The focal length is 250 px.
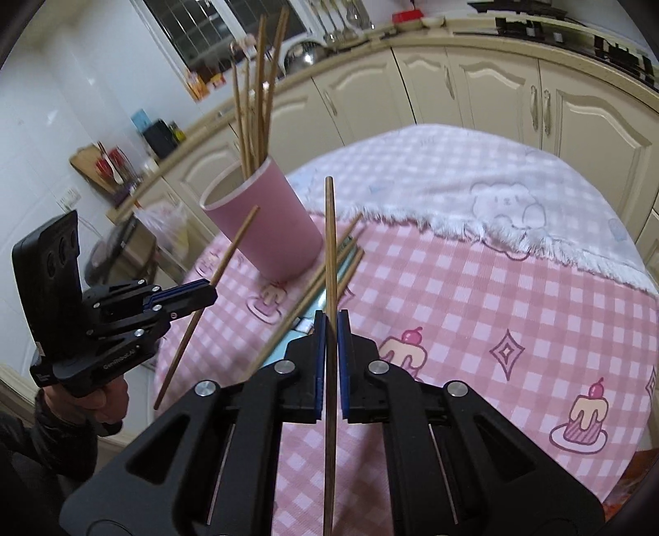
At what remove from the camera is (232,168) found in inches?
9.65

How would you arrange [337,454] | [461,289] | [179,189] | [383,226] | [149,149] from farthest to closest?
[149,149] → [179,189] → [383,226] → [461,289] → [337,454]

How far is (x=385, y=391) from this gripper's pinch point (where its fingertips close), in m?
0.062

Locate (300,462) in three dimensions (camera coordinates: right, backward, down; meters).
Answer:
(-0.023, -0.137, 0.151)

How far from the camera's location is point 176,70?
1082mm

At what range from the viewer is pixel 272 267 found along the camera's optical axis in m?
0.247

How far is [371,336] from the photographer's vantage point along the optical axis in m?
0.186

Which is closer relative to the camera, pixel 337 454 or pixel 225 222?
pixel 337 454

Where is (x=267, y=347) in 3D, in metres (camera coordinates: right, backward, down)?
(-0.057, -0.209, 0.083)

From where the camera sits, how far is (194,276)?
348mm

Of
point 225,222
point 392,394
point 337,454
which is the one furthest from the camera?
point 225,222

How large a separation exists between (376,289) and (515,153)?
0.240m

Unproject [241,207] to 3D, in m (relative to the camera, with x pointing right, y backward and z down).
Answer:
(-0.074, -0.195, -0.038)

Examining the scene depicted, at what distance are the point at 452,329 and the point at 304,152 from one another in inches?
46.61

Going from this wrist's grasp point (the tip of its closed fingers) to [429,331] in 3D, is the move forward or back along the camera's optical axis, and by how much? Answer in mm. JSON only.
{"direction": "forward", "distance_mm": 40}

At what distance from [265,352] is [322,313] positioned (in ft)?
0.393

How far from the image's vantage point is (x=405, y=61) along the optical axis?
2.950ft

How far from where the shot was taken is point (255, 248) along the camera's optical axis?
0.227 meters

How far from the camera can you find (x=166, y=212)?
1.058 metres

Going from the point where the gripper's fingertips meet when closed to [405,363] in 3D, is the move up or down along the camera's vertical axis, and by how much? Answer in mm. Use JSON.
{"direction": "down", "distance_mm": 40}

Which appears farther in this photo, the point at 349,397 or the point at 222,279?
the point at 222,279

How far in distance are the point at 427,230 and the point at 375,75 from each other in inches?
45.41

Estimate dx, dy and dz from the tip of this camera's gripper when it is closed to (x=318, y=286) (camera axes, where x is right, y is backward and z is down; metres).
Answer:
(-0.014, -0.101, -0.007)

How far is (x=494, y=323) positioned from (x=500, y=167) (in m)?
0.184

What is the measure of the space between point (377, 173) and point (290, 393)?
292mm

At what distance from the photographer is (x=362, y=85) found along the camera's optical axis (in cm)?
102.9

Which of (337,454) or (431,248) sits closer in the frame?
(337,454)
